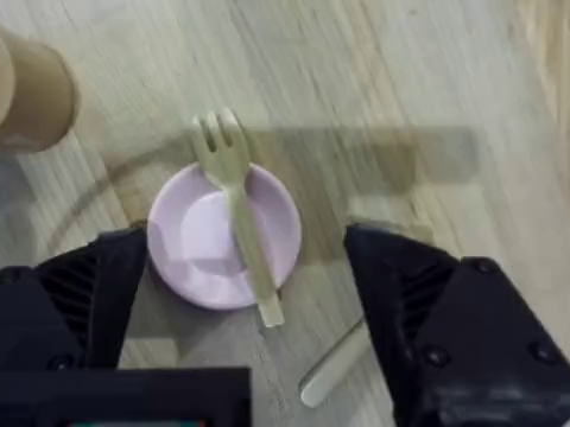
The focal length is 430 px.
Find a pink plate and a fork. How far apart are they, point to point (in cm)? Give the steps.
Pink plate: at (191, 243), depth ≈ 23.0 cm
Fork: at (220, 144), depth ≈ 21.2 cm
Gap in the image plane ≈ 5.3 cm
Depth gap = 23.0 - 21.2 = 1.8 cm
Straight-line distance = √(gap in the image plane² + depth gap²) = √(5.3² + 1.8²) = 5.6 cm
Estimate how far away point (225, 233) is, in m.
0.23
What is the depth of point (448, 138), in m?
0.23
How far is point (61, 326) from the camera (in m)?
0.15
